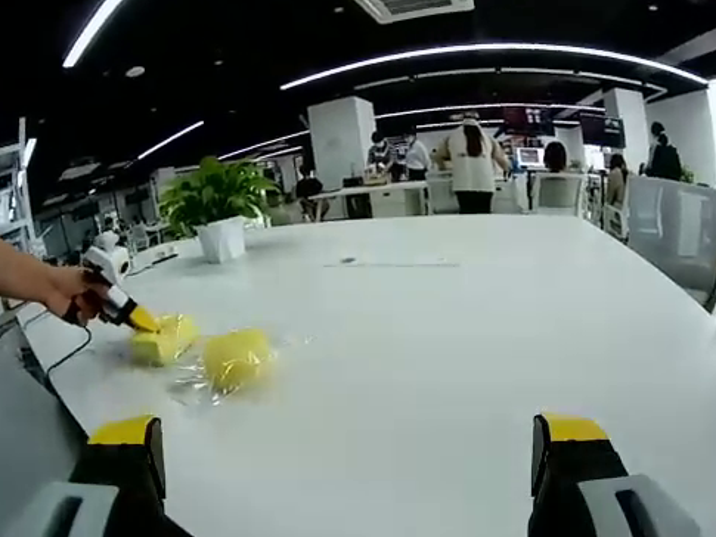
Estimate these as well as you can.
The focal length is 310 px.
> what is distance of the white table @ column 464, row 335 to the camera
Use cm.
34.4 centimetres
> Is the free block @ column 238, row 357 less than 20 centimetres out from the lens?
nope
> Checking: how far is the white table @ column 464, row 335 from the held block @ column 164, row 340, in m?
0.388 metres
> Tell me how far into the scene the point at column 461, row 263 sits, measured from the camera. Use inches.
23.0 inches
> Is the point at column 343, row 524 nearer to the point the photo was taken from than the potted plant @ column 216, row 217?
yep
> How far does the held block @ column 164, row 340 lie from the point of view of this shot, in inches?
14.0 inches
